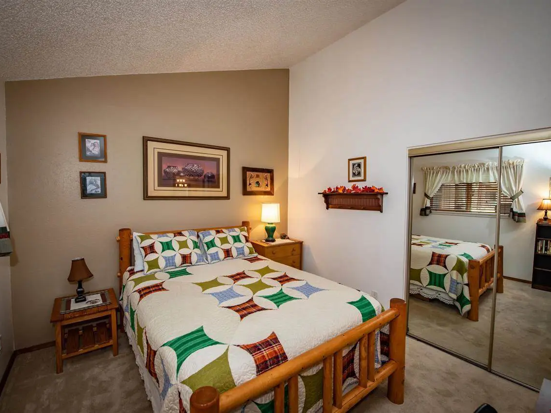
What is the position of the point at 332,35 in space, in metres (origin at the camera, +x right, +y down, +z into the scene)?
(0.68, -2.07, 3.18)

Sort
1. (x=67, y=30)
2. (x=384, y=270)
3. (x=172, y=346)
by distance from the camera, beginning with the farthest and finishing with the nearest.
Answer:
1. (x=384, y=270)
2. (x=67, y=30)
3. (x=172, y=346)

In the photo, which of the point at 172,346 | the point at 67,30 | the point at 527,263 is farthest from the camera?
the point at 527,263

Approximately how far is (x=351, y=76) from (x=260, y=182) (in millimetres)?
1785

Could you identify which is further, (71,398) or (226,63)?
(226,63)

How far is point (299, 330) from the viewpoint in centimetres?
146

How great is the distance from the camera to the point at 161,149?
290cm

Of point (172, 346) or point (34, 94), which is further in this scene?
point (34, 94)

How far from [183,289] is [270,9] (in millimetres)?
2444

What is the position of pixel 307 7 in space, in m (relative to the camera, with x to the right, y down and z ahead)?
(0.28, -1.82, 2.40)

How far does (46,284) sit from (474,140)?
13.3 ft

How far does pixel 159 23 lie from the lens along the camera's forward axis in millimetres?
1871

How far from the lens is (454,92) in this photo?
2.41 meters

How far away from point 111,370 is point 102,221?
136 cm

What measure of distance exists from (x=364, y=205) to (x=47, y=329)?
3.47 m

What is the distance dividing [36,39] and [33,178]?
47.6 inches

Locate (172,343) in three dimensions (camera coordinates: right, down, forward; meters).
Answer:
(-0.54, 0.72, 1.33)

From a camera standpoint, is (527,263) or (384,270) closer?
(527,263)

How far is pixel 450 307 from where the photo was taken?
2.58 m

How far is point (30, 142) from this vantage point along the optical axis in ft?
7.25

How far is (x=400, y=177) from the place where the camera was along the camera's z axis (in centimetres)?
281

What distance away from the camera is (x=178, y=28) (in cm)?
203

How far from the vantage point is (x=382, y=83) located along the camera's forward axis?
2904 millimetres
